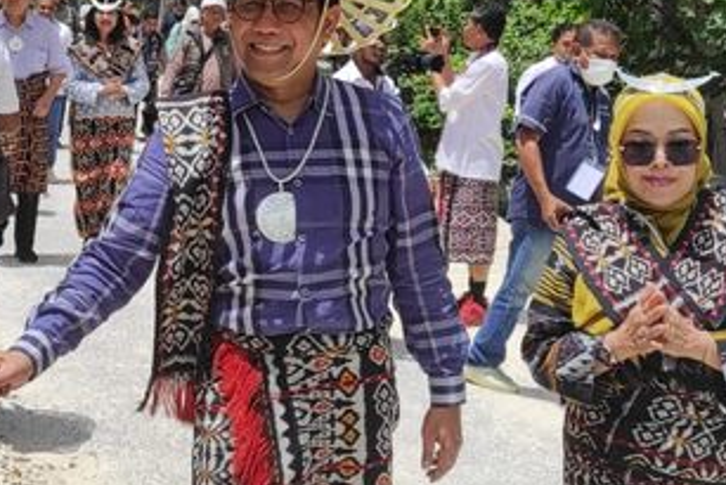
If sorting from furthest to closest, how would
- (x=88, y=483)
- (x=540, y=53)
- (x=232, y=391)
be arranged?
(x=540, y=53)
(x=88, y=483)
(x=232, y=391)

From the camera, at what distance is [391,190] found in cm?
283

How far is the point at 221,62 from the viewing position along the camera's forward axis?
8.28m

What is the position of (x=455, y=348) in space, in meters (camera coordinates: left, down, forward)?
(-0.21, 0.24, 2.93)

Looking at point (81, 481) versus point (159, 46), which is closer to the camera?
point (81, 481)

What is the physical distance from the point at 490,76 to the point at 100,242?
16.3 ft

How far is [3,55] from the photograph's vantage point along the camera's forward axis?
5.98 meters

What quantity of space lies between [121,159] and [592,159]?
4053 mm

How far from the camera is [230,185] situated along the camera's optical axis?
105 inches

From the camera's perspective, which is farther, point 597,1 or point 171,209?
point 597,1

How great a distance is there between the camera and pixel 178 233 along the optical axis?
2647 mm

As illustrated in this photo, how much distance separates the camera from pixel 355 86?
9.42 ft

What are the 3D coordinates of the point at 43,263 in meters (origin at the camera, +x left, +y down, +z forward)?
(2.32, 0.16, 9.15)

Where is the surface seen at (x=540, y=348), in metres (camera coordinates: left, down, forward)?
(-0.40, 0.24, 2.99)

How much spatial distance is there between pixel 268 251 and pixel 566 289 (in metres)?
0.75

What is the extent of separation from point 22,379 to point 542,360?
1158 mm

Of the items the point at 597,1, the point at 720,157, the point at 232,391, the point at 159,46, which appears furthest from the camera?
the point at 159,46

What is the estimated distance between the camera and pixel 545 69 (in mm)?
6735

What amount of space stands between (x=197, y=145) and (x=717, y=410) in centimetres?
126

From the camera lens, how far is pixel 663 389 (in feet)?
9.38

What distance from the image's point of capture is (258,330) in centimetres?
266

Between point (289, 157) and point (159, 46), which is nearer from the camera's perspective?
point (289, 157)

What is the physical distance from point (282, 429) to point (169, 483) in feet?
8.24
